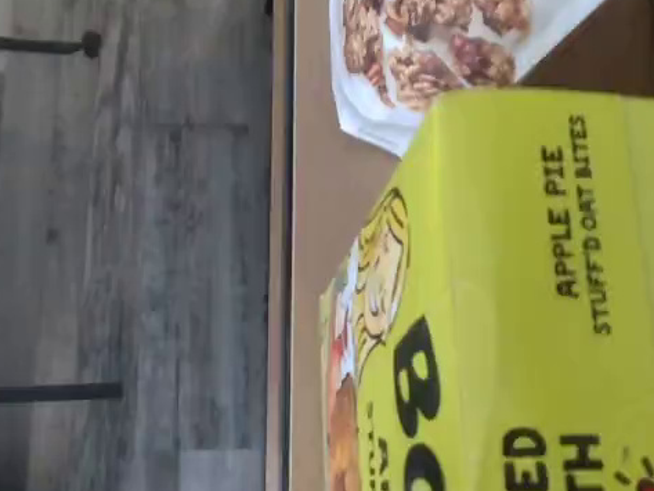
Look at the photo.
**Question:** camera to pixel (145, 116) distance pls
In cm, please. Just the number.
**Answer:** 112.0

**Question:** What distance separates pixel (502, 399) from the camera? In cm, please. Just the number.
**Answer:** 13.6

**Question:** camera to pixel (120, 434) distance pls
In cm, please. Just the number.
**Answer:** 98.2

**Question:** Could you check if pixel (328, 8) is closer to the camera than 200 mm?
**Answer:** no

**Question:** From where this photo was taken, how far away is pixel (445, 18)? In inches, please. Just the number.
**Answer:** 9.4

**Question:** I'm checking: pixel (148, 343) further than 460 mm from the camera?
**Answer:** yes

